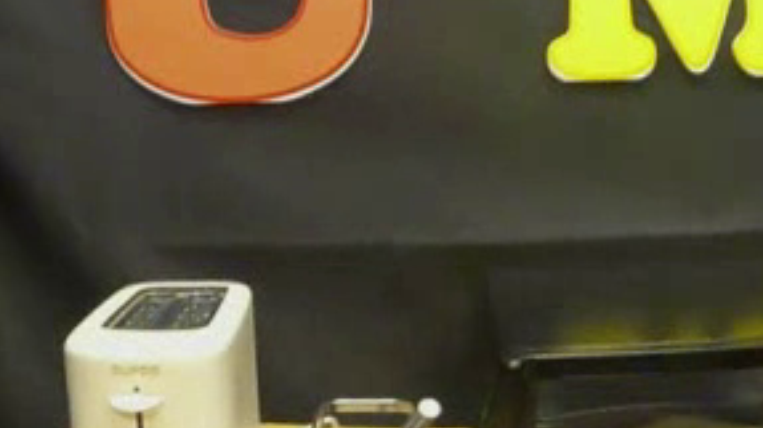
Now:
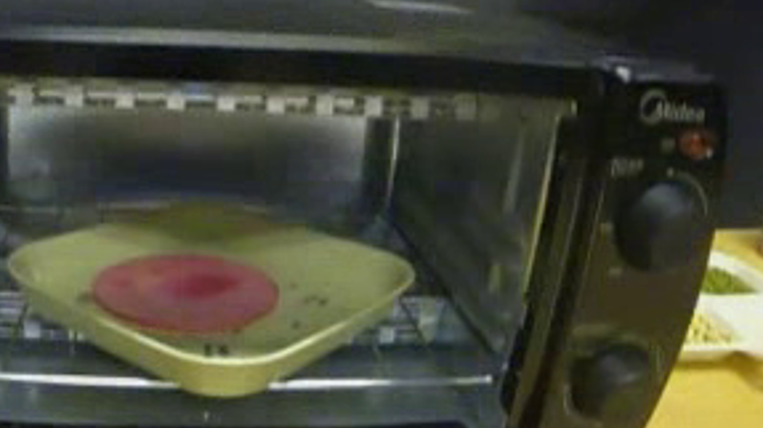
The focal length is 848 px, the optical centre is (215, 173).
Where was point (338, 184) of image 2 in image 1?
[759, 388]
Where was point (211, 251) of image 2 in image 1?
out of view
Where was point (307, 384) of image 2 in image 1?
out of view
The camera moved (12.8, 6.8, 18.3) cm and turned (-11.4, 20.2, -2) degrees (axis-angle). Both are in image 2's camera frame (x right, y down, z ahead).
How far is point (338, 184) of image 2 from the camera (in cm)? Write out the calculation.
Match in image 1: (759, 388)
Lens distortion: too large to triangulate
Depth by eye ≈ 50.3 cm
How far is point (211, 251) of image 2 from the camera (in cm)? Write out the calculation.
Match in image 1: out of view, so can't triangulate
Depth by eye ≈ 38.3 cm
